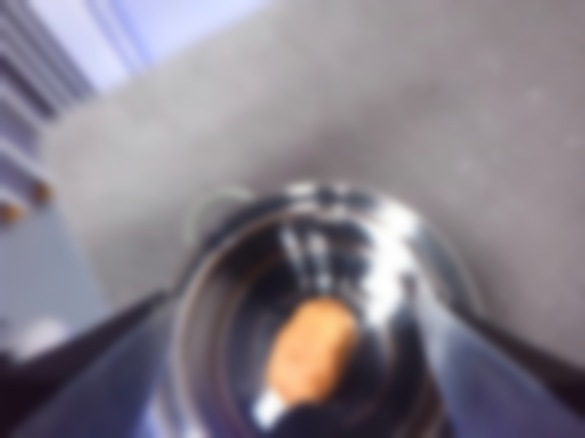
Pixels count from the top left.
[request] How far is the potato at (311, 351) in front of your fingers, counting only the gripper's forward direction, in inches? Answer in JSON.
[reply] {"result_in": 5.5}
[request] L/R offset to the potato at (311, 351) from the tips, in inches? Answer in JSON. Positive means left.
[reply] {"left_in": -0.4}
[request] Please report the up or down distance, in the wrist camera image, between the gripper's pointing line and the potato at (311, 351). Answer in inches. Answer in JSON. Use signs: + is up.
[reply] {"up_in": -5.3}
